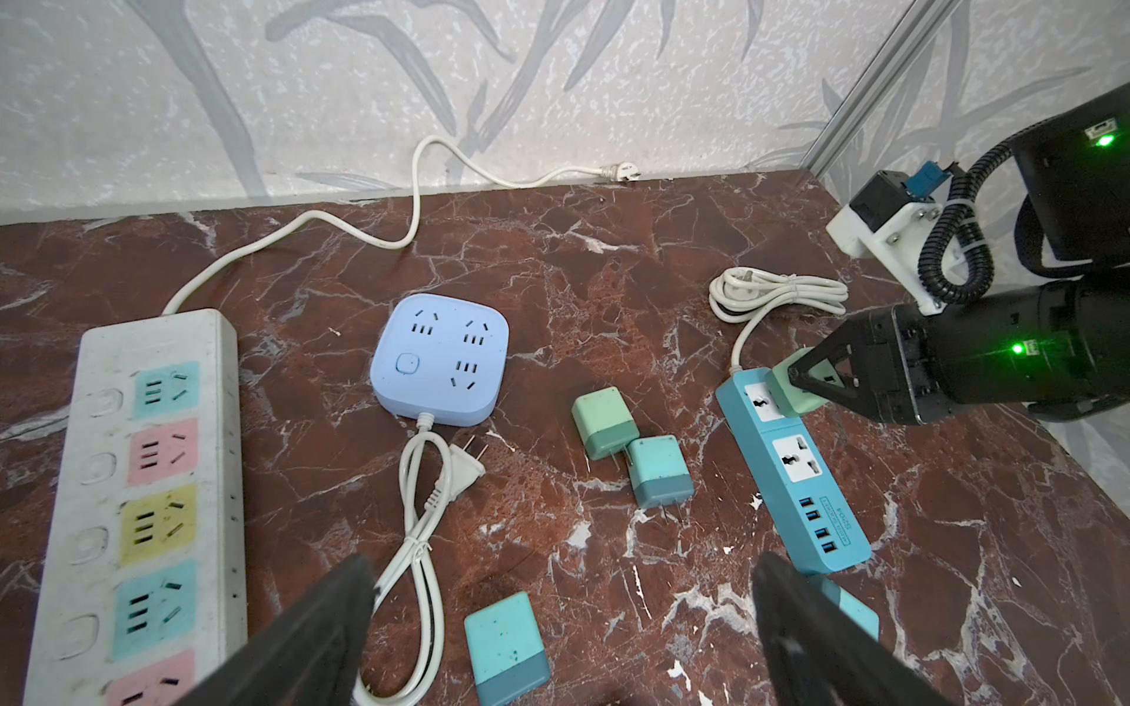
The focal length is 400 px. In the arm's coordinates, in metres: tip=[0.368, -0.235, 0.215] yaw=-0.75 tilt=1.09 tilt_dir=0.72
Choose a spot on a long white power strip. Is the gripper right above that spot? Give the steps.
Long white power strip: at (146, 489)
Going straight down, the gripper lands at: (499, 623)
Offset right in the image ≈ -0.213 m
Offset up in the image ≈ 0.061 m
Image right, in the arm's axes = (cos(yaw), sin(yaw)) = (cos(-0.75), sin(-0.75)) = (0.732, -0.682)
Image up, in the arm's axes = (-sin(yaw), cos(yaw)) = (0.682, 0.732)
Move = offset right × image right + offset up × image up = -0.213 × (0.732, -0.682) + 0.061 × (0.682, 0.732) = (-0.114, 0.190) m
Target = tip + move = (0.368, -0.235) + (-0.114, 0.190) = (0.254, -0.045) m
Distance to move = √((-0.114)² + 0.190²) = 0.222 m
Lined up (within 0.02 m)? 0.222 ≥ 0.02, so no
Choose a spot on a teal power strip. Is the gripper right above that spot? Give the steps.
Teal power strip: at (794, 470)
Going straight down, the gripper lands at: (499, 623)
Offset right in the image ≈ 0.233 m
Offset up in the image ≈ 0.099 m
Image right, in the arm's axes = (cos(yaw), sin(yaw)) = (cos(-0.75), sin(-0.75)) = (0.732, -0.682)
Image up, in the arm's axes = (-sin(yaw), cos(yaw)) = (0.682, 0.732)
Move = offset right × image right + offset up × image up = 0.233 × (0.732, -0.682) + 0.099 × (0.682, 0.732) = (0.238, -0.086) m
Target = tip + move = (0.368, -0.235) + (0.238, -0.086) = (0.606, -0.321) m
Distance to move = √(0.238² + (-0.086)²) = 0.253 m
Lined up (within 0.02 m)? 0.253 ≥ 0.02, so no
